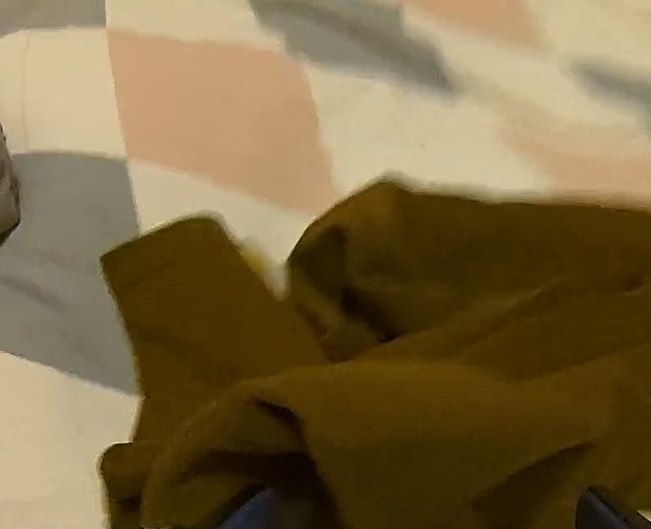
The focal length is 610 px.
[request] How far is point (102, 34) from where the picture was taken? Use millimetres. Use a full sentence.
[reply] Seen from the camera, point (102, 34) lies at a depth of 420 millimetres.
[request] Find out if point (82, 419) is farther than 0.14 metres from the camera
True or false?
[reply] True
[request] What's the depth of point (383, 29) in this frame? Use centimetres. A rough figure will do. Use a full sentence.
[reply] The camera is separated from point (383, 29) by 45 centimetres.
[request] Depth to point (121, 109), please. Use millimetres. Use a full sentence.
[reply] The distance between the lens and point (121, 109) is 377 millimetres.
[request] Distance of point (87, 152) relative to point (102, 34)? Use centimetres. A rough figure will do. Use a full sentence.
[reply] Measured in 3D, the distance from point (102, 34) to point (87, 152) is 12 centimetres.
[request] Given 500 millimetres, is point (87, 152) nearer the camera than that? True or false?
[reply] True
